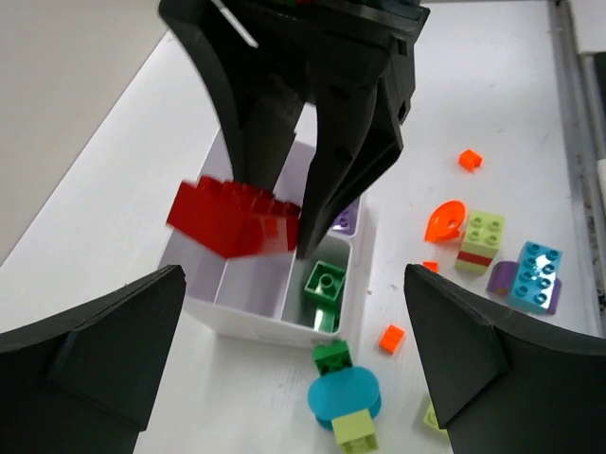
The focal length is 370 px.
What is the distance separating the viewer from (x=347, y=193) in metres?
0.195

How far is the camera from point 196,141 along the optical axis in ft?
1.853

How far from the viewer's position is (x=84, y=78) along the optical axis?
0.581 m

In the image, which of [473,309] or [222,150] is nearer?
[473,309]

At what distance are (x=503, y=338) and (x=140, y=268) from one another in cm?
45.7

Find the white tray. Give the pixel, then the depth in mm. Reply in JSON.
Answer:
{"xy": [237, 317], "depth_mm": 317}

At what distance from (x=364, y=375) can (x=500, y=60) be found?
0.513 metres

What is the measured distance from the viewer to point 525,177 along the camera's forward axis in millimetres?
443

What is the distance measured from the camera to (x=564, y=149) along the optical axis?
1.491ft

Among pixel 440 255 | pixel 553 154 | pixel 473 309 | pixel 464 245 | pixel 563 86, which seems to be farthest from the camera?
pixel 563 86

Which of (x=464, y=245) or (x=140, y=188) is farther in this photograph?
(x=140, y=188)

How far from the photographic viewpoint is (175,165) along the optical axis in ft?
1.786

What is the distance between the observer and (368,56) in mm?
104

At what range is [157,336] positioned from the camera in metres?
0.125

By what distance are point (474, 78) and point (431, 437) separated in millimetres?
486

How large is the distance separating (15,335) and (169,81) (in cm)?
67.1

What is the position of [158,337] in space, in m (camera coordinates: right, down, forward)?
(-0.050, 0.036, 0.125)

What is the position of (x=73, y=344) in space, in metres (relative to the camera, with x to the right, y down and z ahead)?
(-0.051, 0.025, 0.080)
